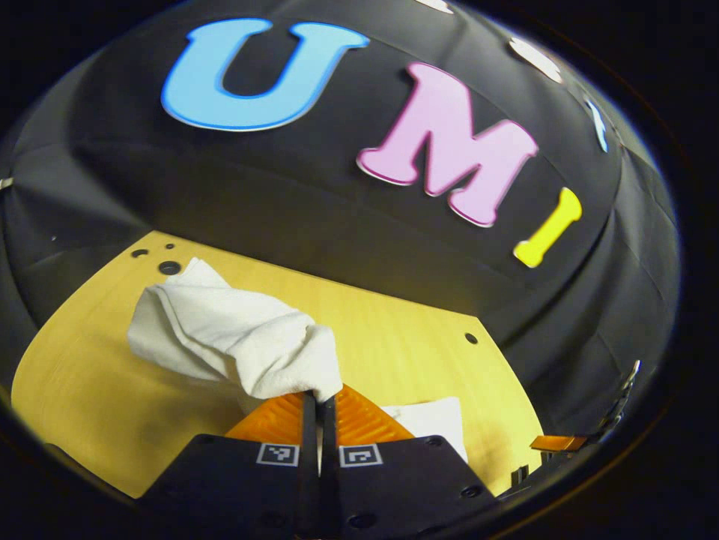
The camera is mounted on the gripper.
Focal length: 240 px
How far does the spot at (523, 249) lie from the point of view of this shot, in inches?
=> around 19.7 inches
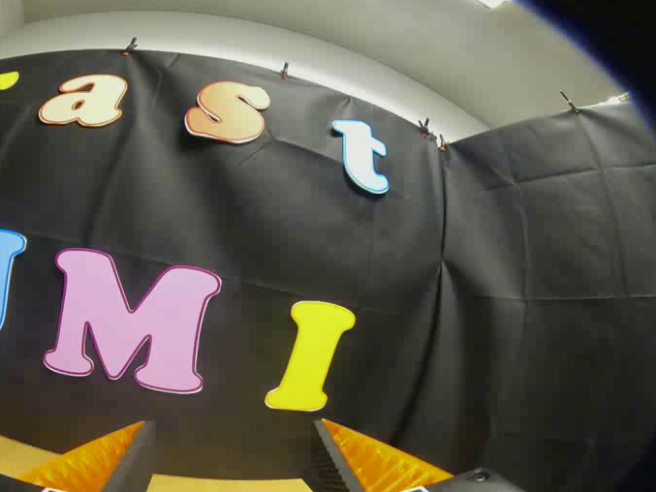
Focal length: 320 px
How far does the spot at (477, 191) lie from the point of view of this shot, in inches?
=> around 39.7 inches
